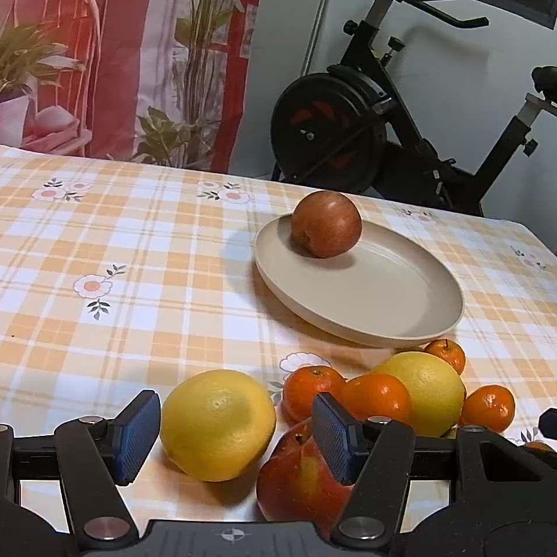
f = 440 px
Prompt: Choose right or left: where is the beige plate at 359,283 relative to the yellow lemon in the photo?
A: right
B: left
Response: A

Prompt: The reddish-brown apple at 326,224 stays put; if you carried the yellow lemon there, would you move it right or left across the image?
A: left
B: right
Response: B

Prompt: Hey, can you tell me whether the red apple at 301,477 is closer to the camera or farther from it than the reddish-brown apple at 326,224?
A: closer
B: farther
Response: A

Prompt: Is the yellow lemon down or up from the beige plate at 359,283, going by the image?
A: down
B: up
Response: A

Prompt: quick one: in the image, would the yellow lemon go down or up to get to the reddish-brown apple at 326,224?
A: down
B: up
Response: B

